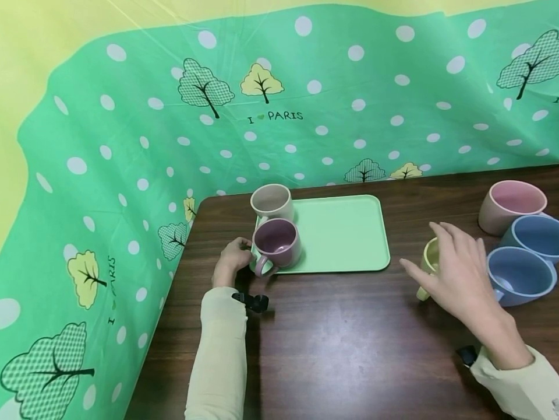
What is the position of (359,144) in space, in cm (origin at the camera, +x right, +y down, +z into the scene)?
(17.9, -16.1, 59.2)

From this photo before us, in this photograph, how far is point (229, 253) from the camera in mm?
544

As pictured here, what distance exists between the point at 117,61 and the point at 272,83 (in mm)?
255

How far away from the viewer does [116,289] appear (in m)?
0.428

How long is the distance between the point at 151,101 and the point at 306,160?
344 mm

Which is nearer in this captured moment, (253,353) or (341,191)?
(253,353)

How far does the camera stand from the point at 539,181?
58.9 centimetres

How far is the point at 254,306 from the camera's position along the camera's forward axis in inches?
18.86

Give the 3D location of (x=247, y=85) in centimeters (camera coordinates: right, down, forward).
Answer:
(-5.8, -25.3, 50.8)

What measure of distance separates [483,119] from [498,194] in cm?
15.7

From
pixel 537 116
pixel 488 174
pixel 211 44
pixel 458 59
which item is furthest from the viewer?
pixel 488 174

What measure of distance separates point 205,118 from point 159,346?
1.691ft

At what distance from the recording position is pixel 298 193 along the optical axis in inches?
29.62

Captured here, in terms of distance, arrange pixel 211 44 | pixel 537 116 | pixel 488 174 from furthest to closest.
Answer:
1. pixel 488 174
2. pixel 537 116
3. pixel 211 44

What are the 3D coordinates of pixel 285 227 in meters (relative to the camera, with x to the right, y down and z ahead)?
(0.013, 0.038, 0.531)

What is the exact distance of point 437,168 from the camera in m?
0.644

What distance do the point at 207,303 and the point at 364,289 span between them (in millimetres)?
296

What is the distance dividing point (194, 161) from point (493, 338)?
68.1 cm

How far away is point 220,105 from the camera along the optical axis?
21.39 inches

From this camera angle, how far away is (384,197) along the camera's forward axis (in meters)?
0.642

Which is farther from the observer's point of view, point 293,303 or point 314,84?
point 293,303

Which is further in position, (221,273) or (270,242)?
(270,242)

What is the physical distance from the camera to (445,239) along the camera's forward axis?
363 mm
